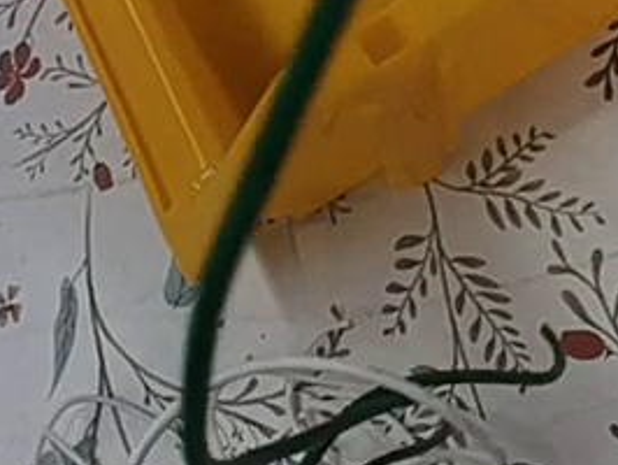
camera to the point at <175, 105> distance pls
Maybe 16.3 centimetres.
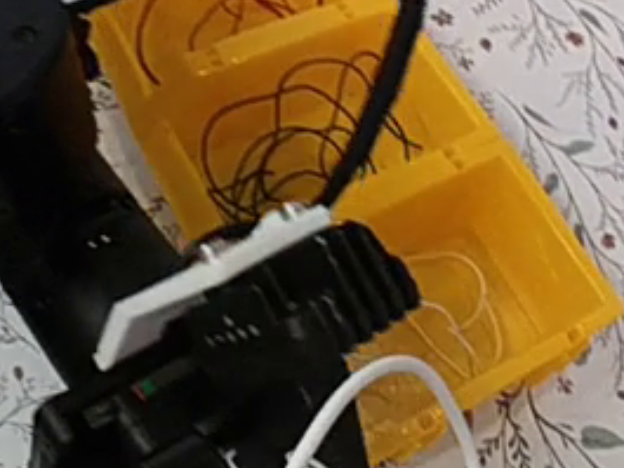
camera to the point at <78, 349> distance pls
Maybe 23.4 centimetres.
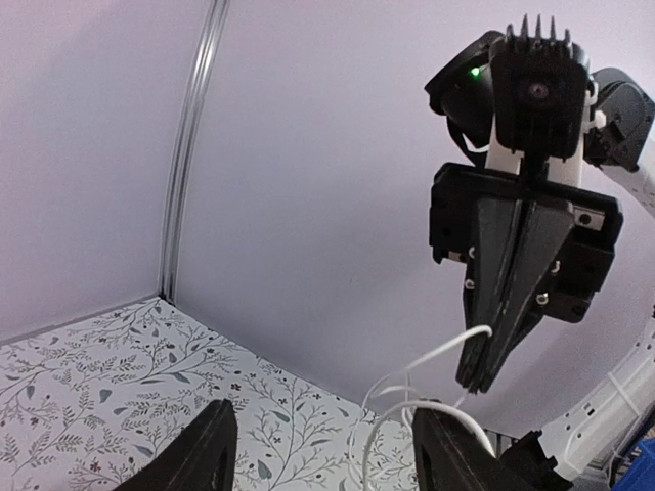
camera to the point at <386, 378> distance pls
Maybe 58.0 centimetres.
